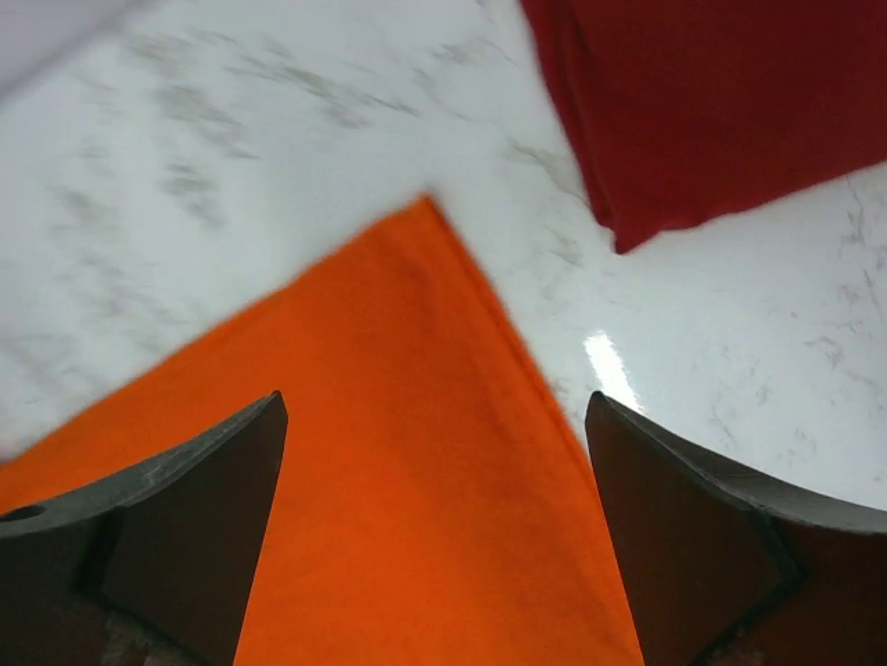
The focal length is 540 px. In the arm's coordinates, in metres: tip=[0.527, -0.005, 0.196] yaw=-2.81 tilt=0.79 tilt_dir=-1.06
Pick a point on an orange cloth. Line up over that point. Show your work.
Orange cloth: pixel (435, 534)
Going straight down, the gripper lands at: (490, 342)
Offset right in the image ≈ -0.035 m
Offset up in the image ≈ -0.126 m
Image right, in the arm's axes = (cos(yaw), sin(yaw)) = (cos(-2.81), sin(-2.81)) = (-0.946, -0.326)
Image up, in the arm's axes = (-sin(yaw), cos(yaw)) = (0.326, -0.946)
Move = offset right × image right + offset up × image up = -0.035 × (-0.946, -0.326) + (-0.126) × (0.326, -0.946) = (-0.008, 0.131) m
Target = tip + move = (0.527, -0.005) + (-0.008, 0.131) = (0.519, 0.126) m
Distance to move = √((-0.008)² + 0.131²) = 0.131 m
Lined up already (within 0.02 m)? 0.131 ≥ 0.02, so no
